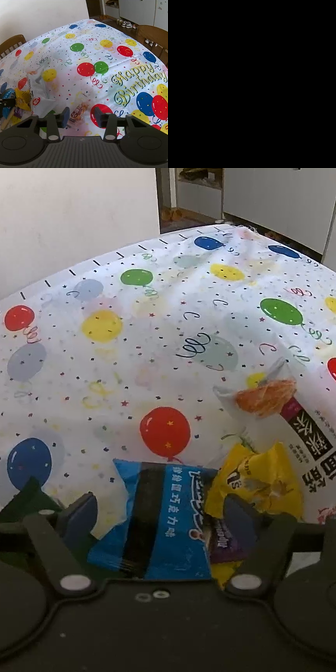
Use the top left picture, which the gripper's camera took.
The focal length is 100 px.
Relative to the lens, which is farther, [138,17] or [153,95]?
[138,17]

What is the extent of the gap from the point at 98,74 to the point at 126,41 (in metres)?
0.165

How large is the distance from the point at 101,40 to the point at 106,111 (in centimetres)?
22.5

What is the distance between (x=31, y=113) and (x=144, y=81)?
0.253 metres

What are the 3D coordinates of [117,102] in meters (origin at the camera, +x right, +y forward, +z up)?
(0.060, 0.165, -0.033)

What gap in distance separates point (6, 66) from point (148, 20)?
2.053 meters

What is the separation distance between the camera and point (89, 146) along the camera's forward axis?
48 mm

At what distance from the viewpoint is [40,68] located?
0.660 feet

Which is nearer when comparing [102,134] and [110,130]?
[110,130]

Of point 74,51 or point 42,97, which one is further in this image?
point 74,51

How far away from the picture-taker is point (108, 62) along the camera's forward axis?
0.736ft

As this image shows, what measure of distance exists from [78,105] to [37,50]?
11.07 inches

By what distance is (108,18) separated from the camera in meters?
2.157

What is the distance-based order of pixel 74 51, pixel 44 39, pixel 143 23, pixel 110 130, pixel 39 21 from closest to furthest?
pixel 110 130
pixel 74 51
pixel 44 39
pixel 39 21
pixel 143 23

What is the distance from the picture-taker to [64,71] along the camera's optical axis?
230 millimetres

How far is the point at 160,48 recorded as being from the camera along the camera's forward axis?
32.6 centimetres

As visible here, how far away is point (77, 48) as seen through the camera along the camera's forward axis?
28.0cm

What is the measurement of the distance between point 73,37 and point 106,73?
0.672 ft

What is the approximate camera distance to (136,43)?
0.253 meters

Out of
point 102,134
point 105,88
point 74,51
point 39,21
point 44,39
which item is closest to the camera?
point 102,134

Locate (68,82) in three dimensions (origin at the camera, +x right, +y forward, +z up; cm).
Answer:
(-3.4, 20.8, 0.3)

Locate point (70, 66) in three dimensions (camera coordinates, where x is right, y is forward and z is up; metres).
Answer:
(-0.032, 0.237, 0.043)

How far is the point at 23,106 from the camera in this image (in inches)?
6.72
